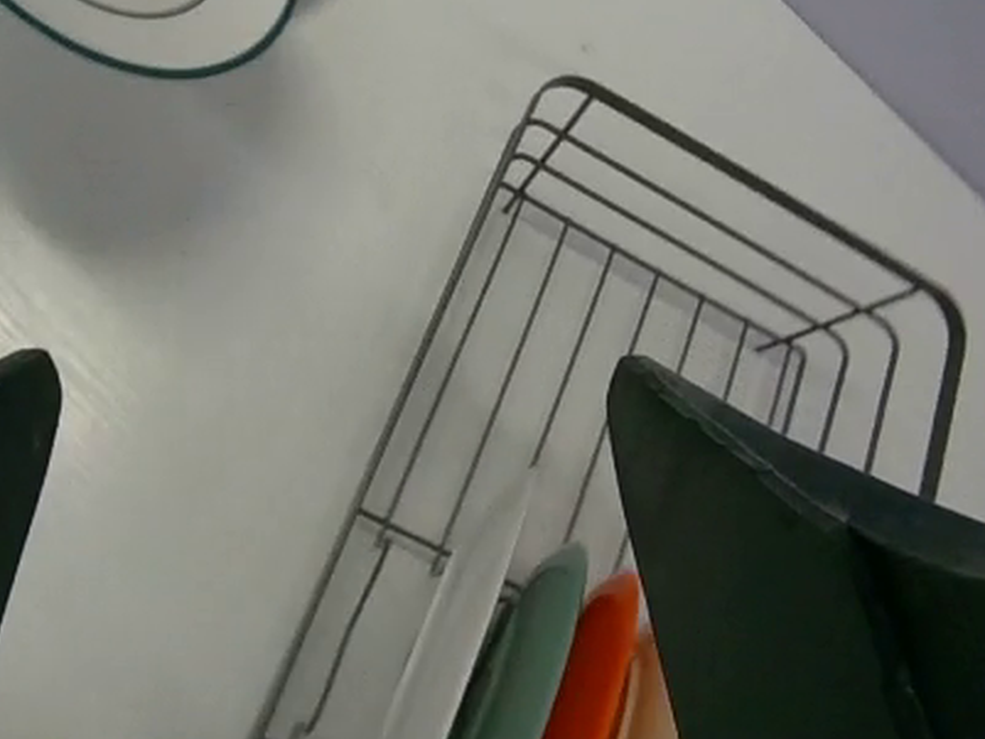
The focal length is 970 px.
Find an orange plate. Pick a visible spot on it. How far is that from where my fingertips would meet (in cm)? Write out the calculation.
Where the fingertips would meet: at (327, 377), depth ≈ 14.9 cm
Orange plate: at (580, 727), depth ≈ 35.2 cm
Forward = object depth − fingertip depth = 35.2 − 14.9 = 20.3 cm
Right of the fingertips ≈ 8.5 cm
Down from the fingertips ≈ 15.6 cm
Straight-line distance = √(forward² + right² + down²) = √(20.3² + 8.5² + 15.6²) = 27.0 cm
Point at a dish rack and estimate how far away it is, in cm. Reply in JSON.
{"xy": [620, 241], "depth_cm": 56.4}
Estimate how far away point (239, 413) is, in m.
0.48
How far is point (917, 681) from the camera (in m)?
0.07
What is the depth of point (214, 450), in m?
0.47
